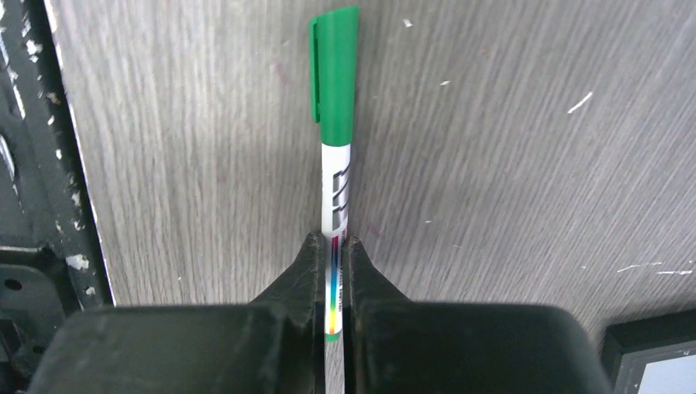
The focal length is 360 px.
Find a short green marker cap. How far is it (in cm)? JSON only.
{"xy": [334, 25], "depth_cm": 10.2}
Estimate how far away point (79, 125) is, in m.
0.121
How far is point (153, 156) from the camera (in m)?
0.128
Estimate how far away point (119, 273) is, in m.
0.154
